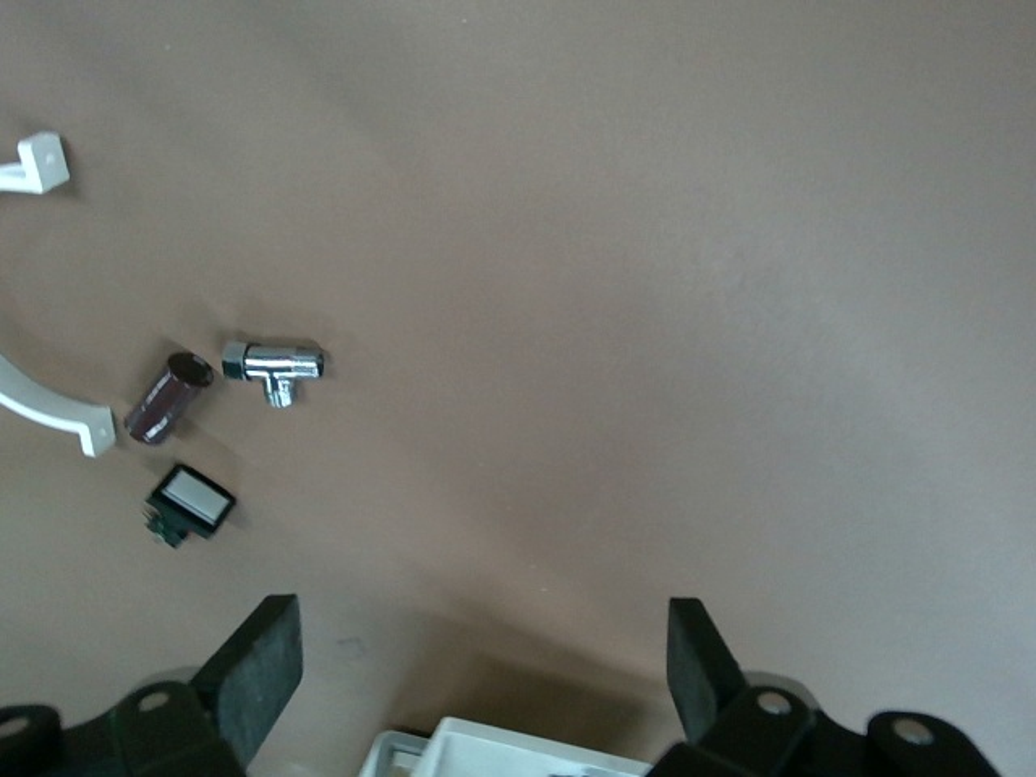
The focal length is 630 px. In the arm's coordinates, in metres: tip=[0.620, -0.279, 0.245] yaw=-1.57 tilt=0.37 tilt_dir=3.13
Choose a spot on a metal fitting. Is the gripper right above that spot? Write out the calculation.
Metal fitting: at (279, 365)
Where the gripper would land: (506, 316)
Gap right in the image ≈ -0.140 m
Gap up in the image ≈ -0.024 m
Image right, in the arm's axes = (cos(yaw), sin(yaw)) = (cos(-1.57), sin(-1.57)) = (0.001, -1.000)
Image up, in the arm's axes = (-sin(yaw), cos(yaw)) = (1.000, 0.001)
Move = gap right * image right + gap up * image up = -0.140 * (0.001, -1.000) + (-0.024) * (1.000, 0.001) = (-0.024, 0.140) m
Target = tip + move = (0.620, -0.279) + (-0.024, 0.140) = (0.596, -0.139) m
Length of the move = sqrt((-0.024)^2 + 0.140^2) = 0.142 m
Lined up (within 0.02 m)? 0.142 >= 0.02, so no
